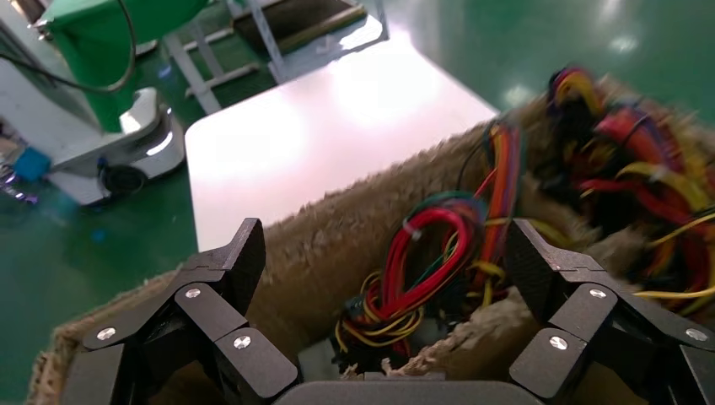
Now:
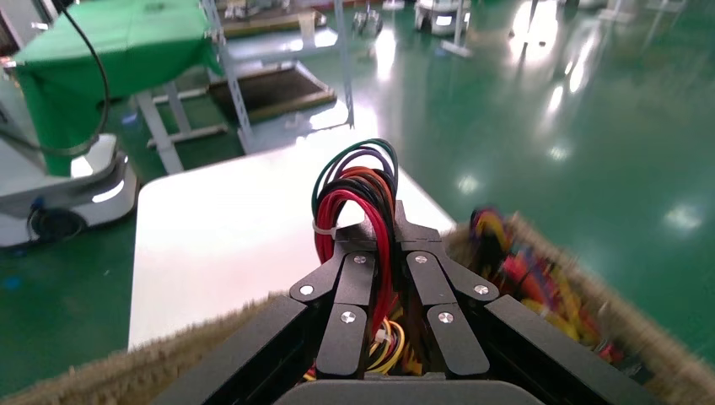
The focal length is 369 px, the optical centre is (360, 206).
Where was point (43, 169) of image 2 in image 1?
[98, 129]
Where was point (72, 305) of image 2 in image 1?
[151, 251]
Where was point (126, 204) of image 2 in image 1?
[177, 155]
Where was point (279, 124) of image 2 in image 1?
[310, 50]
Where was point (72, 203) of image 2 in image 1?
[131, 159]
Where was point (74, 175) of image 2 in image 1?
[126, 131]
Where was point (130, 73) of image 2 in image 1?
[153, 15]
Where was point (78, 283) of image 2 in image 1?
[152, 231]
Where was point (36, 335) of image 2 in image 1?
[128, 278]
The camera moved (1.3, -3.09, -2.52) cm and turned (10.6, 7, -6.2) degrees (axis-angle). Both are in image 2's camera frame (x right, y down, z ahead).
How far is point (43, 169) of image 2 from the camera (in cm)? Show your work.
Same point in image 1: (98, 129)
Lens distortion: small
Corrected for the turn = (98, 129) rotated by (-10.6, -7, 6.2) degrees = (40, 162)
Parallax in y = 162 − 169 = -7 px, too small to triangulate
Estimated depth ≈ 156.9 cm
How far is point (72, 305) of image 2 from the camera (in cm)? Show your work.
Same point in image 1: (151, 251)
Lens distortion: small
Corrected for the turn = (151, 251) rotated by (-10.6, -7, 6.2) degrees = (69, 301)
Parallax in y = 301 − 305 = -4 px, too small to triangulate
Estimated depth ≈ 143.1 cm
